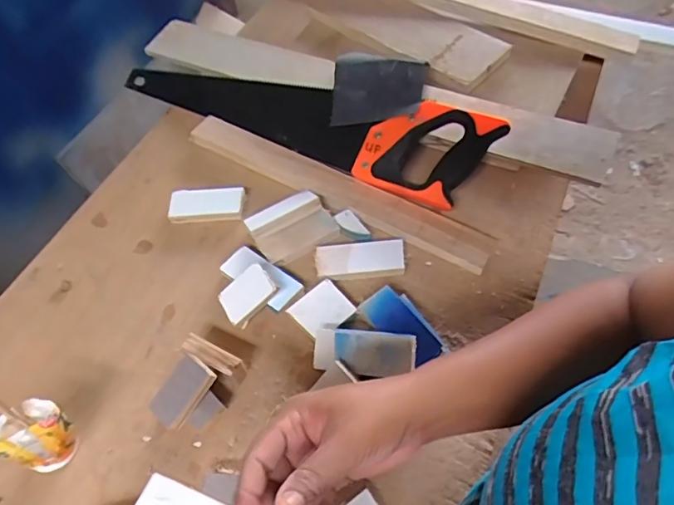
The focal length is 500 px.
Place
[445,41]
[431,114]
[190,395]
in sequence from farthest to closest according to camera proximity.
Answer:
[445,41] > [431,114] > [190,395]

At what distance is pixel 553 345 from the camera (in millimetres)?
357

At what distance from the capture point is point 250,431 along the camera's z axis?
46.3cm

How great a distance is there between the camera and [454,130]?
57.5 centimetres

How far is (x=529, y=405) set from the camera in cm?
36.4

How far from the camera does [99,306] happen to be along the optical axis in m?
0.55

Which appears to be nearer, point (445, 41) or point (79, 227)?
point (79, 227)

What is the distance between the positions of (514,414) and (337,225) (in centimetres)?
27.6

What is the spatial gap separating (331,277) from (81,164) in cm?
70.0

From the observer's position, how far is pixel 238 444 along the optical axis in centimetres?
45.9

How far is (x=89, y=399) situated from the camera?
48.9 cm

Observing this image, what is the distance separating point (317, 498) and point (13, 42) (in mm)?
928

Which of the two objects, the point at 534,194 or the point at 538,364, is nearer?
the point at 538,364

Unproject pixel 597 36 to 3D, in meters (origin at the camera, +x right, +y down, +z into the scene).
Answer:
(0.336, -0.280, 0.653)

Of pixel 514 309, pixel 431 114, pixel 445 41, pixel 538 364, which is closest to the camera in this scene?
pixel 538 364

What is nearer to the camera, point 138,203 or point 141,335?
point 141,335

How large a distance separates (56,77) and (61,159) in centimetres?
14.9

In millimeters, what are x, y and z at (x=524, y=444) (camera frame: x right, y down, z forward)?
(102, 105, 276)

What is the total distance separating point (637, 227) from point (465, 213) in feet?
3.91

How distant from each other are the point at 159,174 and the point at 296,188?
17.8 cm

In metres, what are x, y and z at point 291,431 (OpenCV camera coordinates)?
(-0.029, 0.113, 0.317)

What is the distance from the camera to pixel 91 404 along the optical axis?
486 millimetres

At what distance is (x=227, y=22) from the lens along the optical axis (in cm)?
118.3
